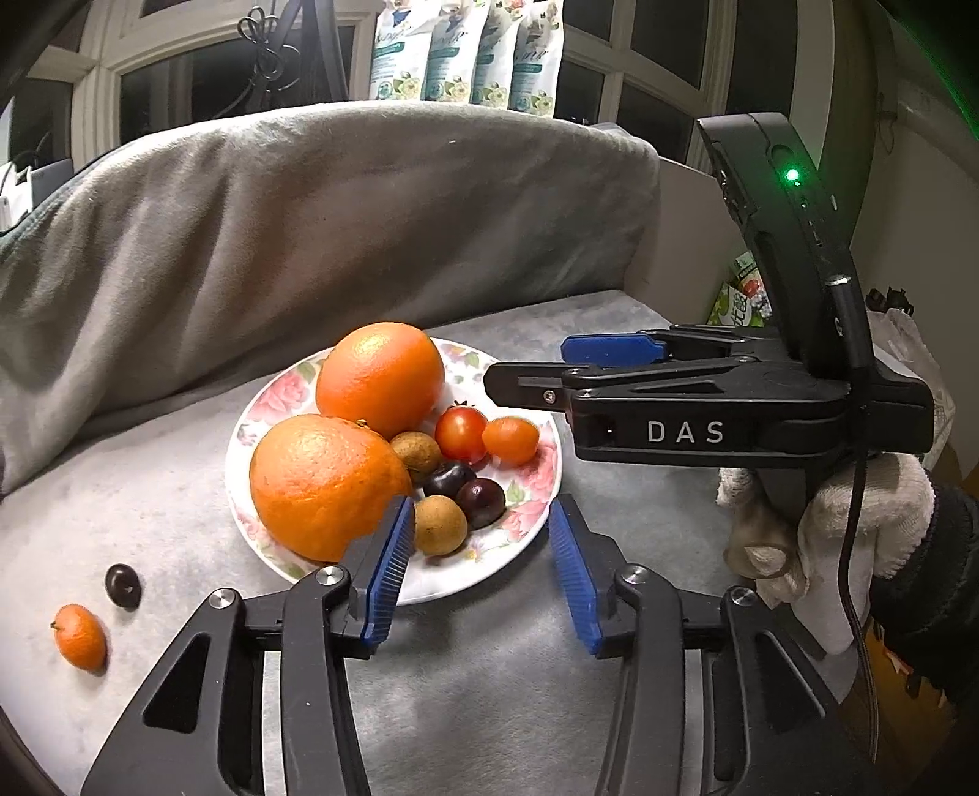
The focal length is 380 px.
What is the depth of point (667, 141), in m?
1.23
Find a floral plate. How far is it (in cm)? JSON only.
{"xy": [532, 485], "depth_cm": 18.0}
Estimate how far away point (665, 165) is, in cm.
34.8
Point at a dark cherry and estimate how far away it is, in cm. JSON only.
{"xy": [481, 498], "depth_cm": 16.3}
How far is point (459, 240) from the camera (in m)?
0.29
